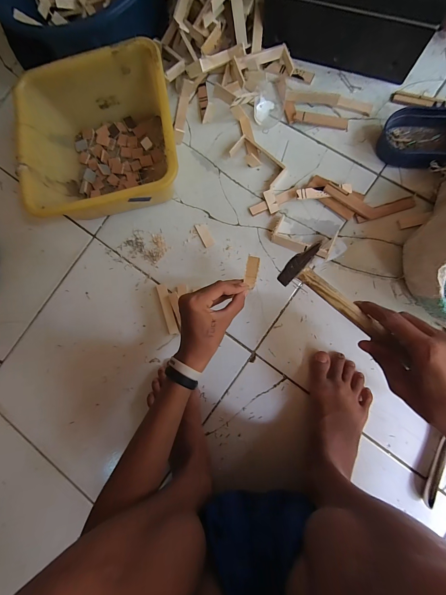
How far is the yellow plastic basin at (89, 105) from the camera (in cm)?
50.3
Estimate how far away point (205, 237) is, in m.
0.525
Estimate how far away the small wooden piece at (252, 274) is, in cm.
40.7
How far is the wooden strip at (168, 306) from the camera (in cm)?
52.2
